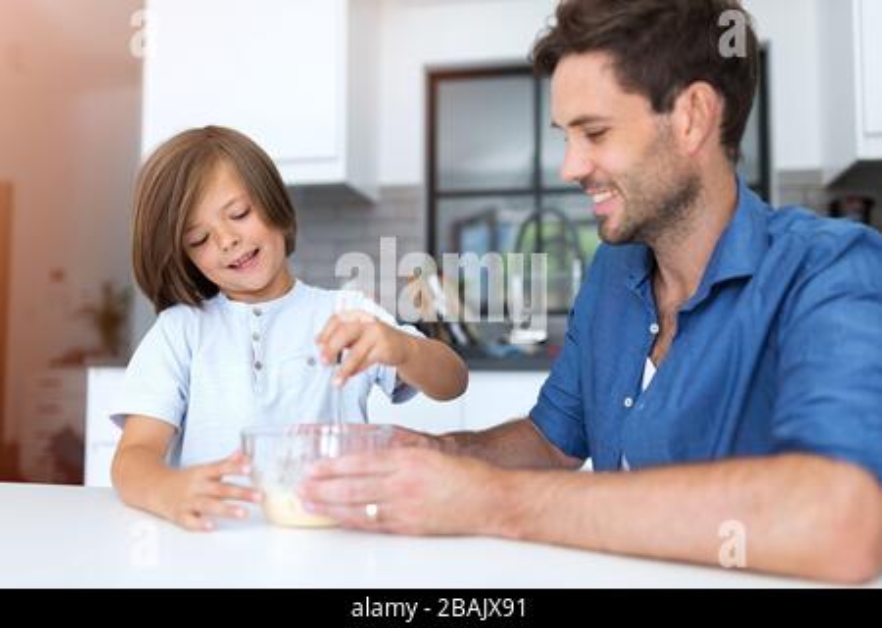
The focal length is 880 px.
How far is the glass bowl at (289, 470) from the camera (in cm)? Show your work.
Edges: (242, 437), (390, 436)
Actual span ≈ 14.2 cm
Apparent span = √((390 - 242)² + (437 - 436)²) = 148 px
Depth = focal length × actual span / apparent span = 880 × 14.2 / 148 = 84.4 cm
